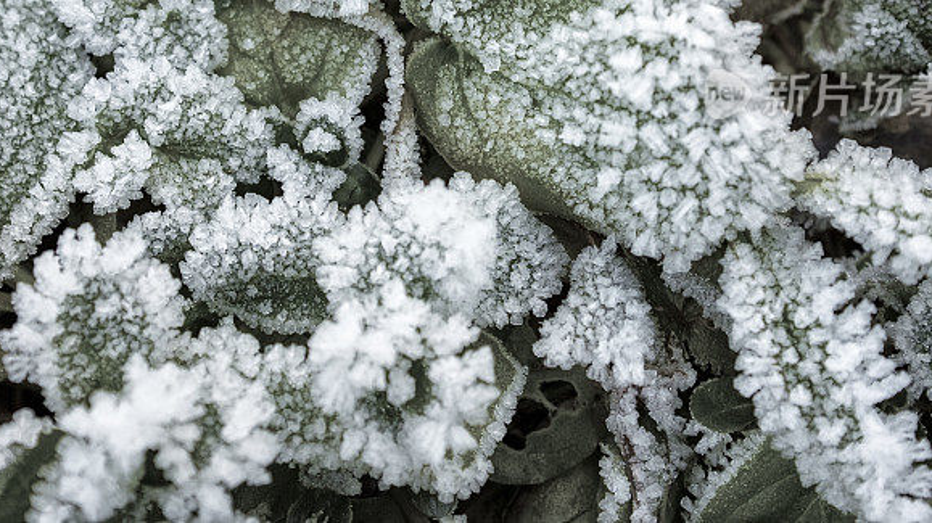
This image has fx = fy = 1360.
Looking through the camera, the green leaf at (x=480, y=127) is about 160 millimetres away.
